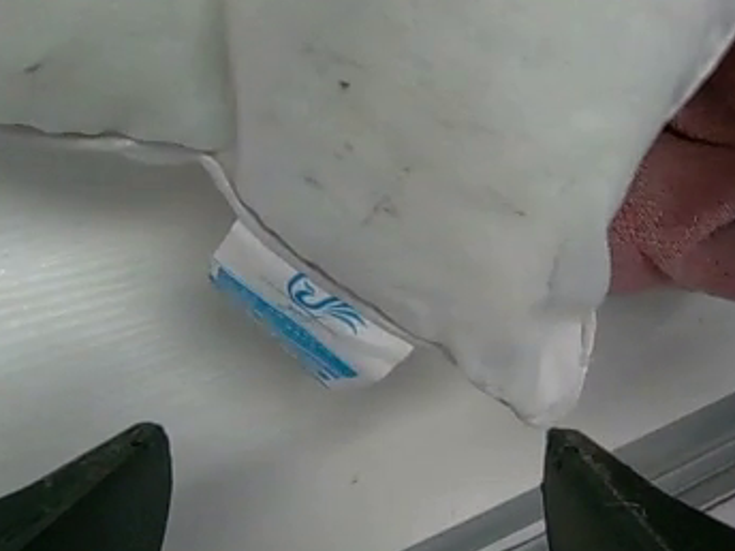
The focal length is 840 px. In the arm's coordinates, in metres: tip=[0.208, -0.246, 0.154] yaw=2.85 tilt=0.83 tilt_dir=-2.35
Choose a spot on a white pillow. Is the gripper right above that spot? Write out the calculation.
White pillow: pixel (426, 39)
Spot straight below the gripper: (176, 338)
Error right in the picture ≈ 0.010 m
Error up in the picture ≈ 0.068 m
Picture right, in the arm's axes = (cos(yaw), sin(yaw)) = (cos(2.85), sin(2.85)) = (-0.958, 0.287)
Picture up, in the arm's axes = (-sin(yaw), cos(yaw)) = (-0.287, -0.958)
Move = error right * picture right + error up * picture up = 0.010 * (-0.958, 0.287) + 0.068 * (-0.287, -0.958) = (-0.029, -0.062) m
Target = tip + move = (0.208, -0.246) + (-0.029, -0.062) = (0.179, -0.308) m
Distance to move = sqrt((-0.029)^2 + (-0.062)^2) = 0.068 m
Lined up (within 0.02 m)? 0.068 >= 0.02, so no
